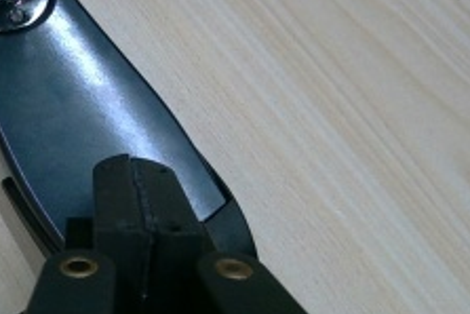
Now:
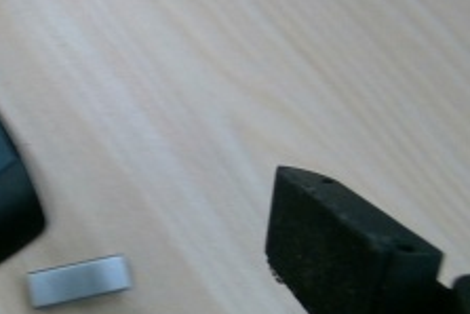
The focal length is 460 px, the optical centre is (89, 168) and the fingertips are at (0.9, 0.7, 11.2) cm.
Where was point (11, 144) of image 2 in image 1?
[218, 176]
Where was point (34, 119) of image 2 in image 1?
[223, 147]
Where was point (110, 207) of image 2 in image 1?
[331, 273]
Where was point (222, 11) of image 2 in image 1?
[425, 31]
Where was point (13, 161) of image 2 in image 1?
[225, 201]
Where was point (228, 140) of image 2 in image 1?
[461, 188]
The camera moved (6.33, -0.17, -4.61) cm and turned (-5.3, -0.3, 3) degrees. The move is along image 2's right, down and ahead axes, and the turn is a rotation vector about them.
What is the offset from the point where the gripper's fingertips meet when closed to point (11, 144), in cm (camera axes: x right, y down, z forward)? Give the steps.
In image 1: (218, 176)
Lens distortion: small
Corrected for the turn = (218, 176) rotated by (5.3, 0.3, -3) degrees = (220, 127)
Parallax in x = 220 − 11 = 209 px
Pixels from centre = 220 − 89 = 131 px
Depth = (focal length × move right − pixels from centre × move ahead) / parallax = (460 × 6.33 − 131 × (-4.61)) / 209 = (2911.8 − (-603.91)) / 209 = 3515.71 / 209 = 16.8 cm
Right of the camera = (x − centre x) × depth / focal length = (11 − 89) × 16.8 / 460 = -2.8 cm
Down from the camera = (y − centre y) × depth / focal length = (144 − 168) × 16.8 / 460 = -0.9 cm
Offset = (right, down, depth) − fingertips = (-2.8, -0.9, 16.8) − (0.9, 0.7, 11.2) = (-3.7, -1.6, 5.6) cm
Between the fingers? no
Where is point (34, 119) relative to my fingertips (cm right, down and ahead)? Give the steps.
In image 1: (223, 147)
Lens distortion: small
Corrected for the turn = (223, 147) rotated by (5.3, 0.3, -3) degrees = (224, 97)
Parallax in x = 224 − 34 = 190 px
Pixels from centre = 224 − 89 = 135 px
Depth = (focal length × move right − pixels from centre × move ahead) / parallax = (460 × 6.33 − 135 × (-4.61)) / 190 = (2911.8 − (-622.35)) / 190 = 3534.15 / 190 = 18.6 cm
Right of the camera = (x − centre x) × depth / focal length = (34 − 89) × 18.6 / 460 = -2.2 cm
Down from the camera = (y − centre y) × depth / focal length = (119 − 168) × 18.6 / 460 = -2.0 cm
Offset = (right, down, depth) − fingertips = (-2.2, -2.0, 18.6) − (0.9, 0.7, 11.2) = (-3.1, -2.7, 7.4) cm
Between the fingers? no
